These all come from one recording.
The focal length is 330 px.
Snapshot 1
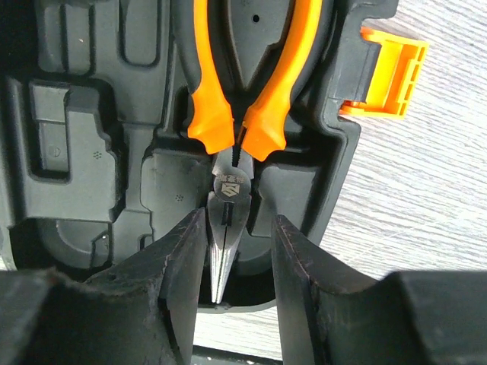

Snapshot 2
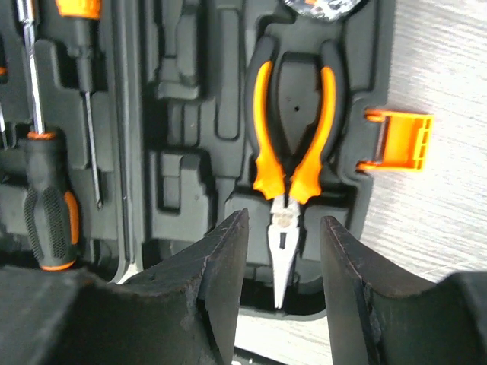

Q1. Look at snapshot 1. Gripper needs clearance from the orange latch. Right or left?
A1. Left

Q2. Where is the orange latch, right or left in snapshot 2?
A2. Right

